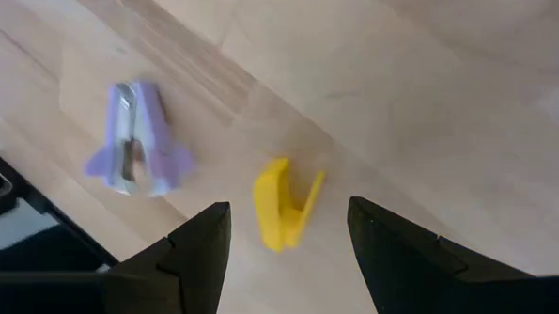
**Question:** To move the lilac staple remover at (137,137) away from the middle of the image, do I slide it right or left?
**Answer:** left

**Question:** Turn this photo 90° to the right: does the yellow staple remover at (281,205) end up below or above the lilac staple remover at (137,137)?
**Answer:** below

